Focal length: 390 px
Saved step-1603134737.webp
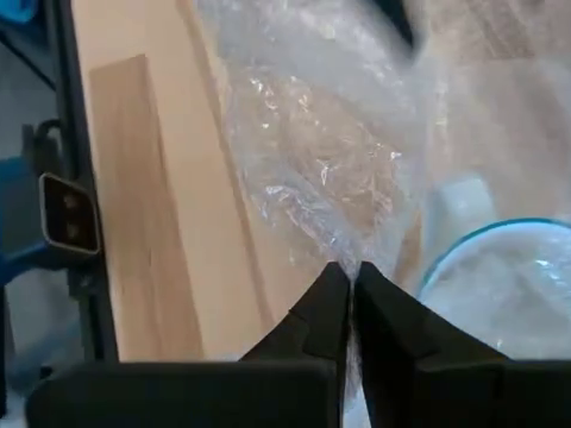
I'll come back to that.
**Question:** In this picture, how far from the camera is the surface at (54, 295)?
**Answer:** approximately 1082 mm

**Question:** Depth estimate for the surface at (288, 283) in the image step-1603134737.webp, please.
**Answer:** approximately 232 mm

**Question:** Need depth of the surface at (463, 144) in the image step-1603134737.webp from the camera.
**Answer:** approximately 241 mm

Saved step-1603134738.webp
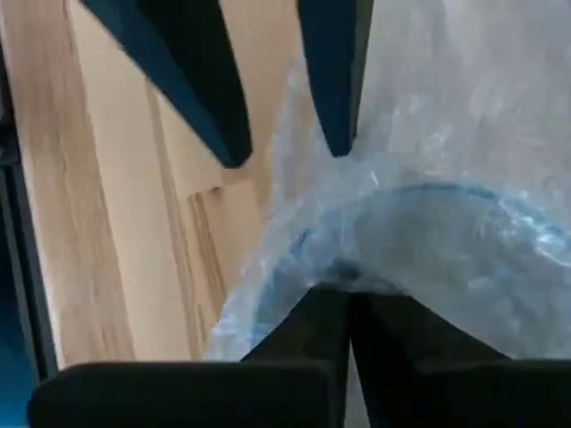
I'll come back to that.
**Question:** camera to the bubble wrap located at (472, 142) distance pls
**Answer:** approximately 179 mm

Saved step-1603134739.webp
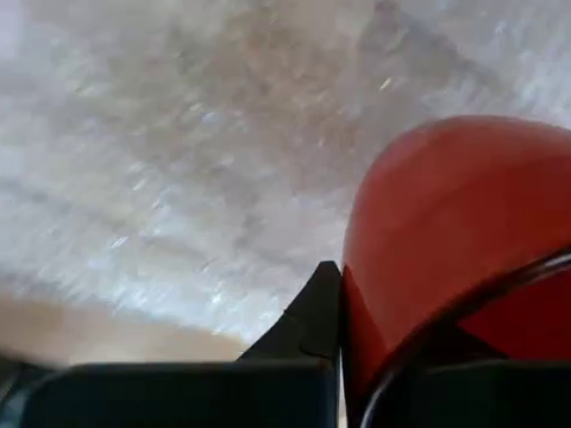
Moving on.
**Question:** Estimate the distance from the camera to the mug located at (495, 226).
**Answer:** approximately 64 mm

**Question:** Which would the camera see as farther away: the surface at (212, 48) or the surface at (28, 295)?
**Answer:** the surface at (28, 295)

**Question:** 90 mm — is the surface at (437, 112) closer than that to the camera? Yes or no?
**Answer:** no

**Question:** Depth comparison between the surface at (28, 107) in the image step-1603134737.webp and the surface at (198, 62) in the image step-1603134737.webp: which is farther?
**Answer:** the surface at (28, 107) in the image step-1603134737.webp

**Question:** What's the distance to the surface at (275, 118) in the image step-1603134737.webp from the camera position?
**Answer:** approximately 246 mm

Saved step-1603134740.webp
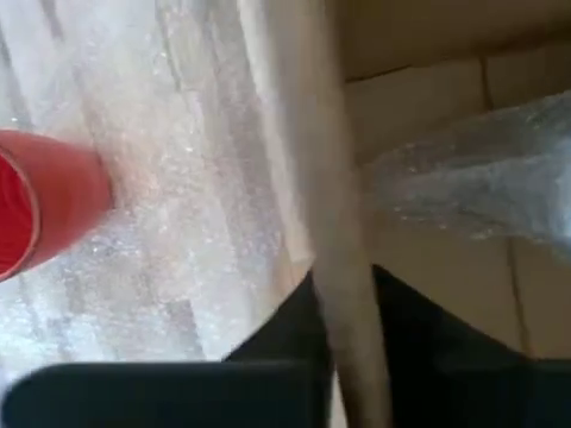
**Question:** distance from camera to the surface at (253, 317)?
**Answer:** approximately 327 mm

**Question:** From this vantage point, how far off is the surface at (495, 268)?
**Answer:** approximately 299 mm

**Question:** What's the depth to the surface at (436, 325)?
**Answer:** approximately 67 mm

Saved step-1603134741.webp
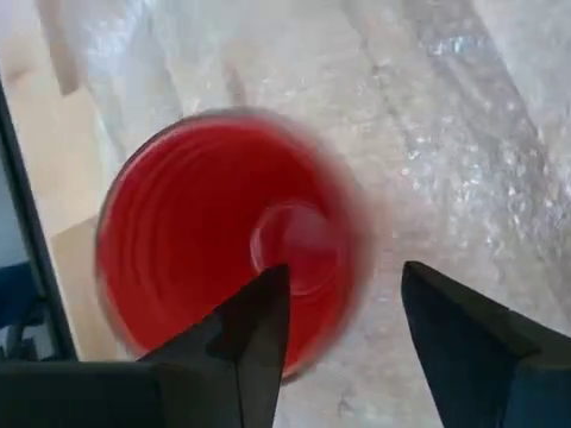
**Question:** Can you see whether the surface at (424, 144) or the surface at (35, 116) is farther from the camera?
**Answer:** the surface at (35, 116)

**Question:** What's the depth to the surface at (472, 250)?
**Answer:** approximately 186 mm

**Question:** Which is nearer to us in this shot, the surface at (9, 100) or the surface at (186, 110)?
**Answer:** the surface at (186, 110)

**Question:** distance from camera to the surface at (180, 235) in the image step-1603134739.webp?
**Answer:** approximately 179 mm

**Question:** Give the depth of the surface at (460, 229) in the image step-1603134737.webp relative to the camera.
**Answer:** approximately 222 mm

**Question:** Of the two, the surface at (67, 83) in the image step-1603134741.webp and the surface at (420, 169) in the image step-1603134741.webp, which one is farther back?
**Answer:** the surface at (67, 83) in the image step-1603134741.webp

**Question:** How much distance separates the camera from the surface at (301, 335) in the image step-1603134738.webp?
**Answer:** approximately 64 mm

